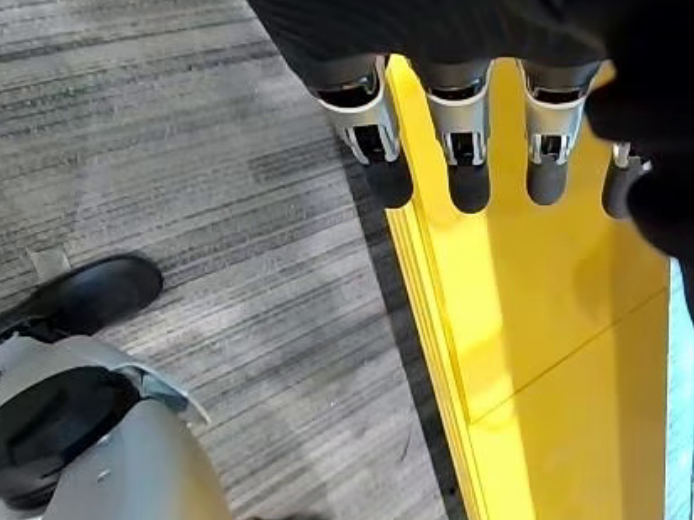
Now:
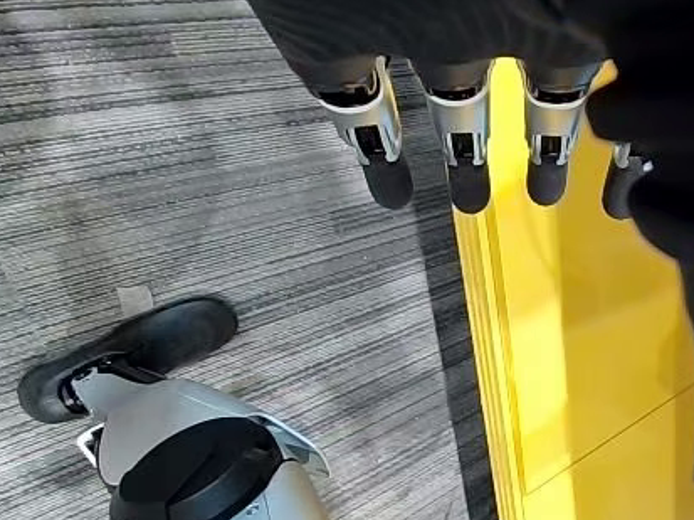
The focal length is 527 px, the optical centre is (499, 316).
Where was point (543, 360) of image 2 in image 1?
[476, 298]
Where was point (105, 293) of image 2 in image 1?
[16, 258]
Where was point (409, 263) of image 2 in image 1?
[339, 210]
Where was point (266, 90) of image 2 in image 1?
[160, 33]
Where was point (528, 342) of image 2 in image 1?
[458, 281]
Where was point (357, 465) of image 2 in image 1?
[309, 409]
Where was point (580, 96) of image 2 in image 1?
on the gripper
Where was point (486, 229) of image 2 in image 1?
hidden
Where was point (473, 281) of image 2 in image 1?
[397, 224]
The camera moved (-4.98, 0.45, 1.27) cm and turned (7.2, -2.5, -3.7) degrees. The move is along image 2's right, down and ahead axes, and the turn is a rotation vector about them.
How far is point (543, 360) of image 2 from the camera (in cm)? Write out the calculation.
Match in image 1: (476, 298)
Lens distortion: small
With the camera's turn undone = (476, 298) rotated by (-7.2, 2.5, 3.7) degrees = (498, 364)
Parallax in x = 498 - 543 = -45 px
Pixels from centre = 498 - 499 = -1 px
Depth = (focal length * move right - pixels from centre * move ahead) / parallax = (527 * (-4.98) - (-1) * 1.27) / (-45) = (-2624.46 - (-1.27)) / (-45) = -2623.19 / (-45) = 58.3 cm
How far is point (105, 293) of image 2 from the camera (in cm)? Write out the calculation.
Match in image 1: (16, 258)
Lens distortion: small
With the camera's turn undone = (16, 258) rotated by (-7.2, 2.5, 3.7) degrees = (63, 296)
Parallax in x = 63 - 105 = -42 px
Pixels from centre = 63 - 499 = -436 px
Depth = (focal length * move right - pixels from centre * move ahead) / parallax = (527 * (-4.98) - (-436) * 1.27) / (-42) = (-2624.46 - (-553.72)) / (-42) = -2070.74 / (-42) = 49.3 cm
